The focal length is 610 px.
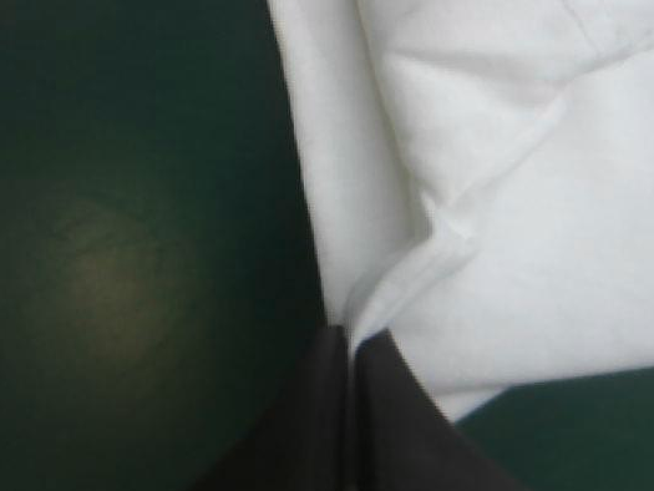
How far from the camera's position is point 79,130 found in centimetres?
16.7

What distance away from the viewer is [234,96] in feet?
0.537

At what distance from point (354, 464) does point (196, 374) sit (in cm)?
7.6

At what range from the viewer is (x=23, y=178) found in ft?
0.559

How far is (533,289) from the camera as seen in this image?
0.141 metres

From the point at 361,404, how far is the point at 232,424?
87mm

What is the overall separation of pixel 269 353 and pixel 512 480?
0.353 ft

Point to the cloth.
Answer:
(366, 302)

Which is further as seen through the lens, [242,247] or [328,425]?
[242,247]

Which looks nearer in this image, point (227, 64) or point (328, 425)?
point (328, 425)

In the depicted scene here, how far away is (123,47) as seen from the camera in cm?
16.3

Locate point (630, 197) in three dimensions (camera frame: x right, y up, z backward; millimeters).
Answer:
(73, 12, -147)

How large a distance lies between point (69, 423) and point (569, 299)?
0.445ft

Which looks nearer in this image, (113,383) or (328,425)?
(328,425)

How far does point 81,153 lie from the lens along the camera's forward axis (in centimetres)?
16.8

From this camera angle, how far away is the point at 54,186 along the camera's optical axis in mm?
170

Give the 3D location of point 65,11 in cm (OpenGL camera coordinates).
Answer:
(-6.8, 6.1, -16.2)

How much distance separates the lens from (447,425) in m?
0.084
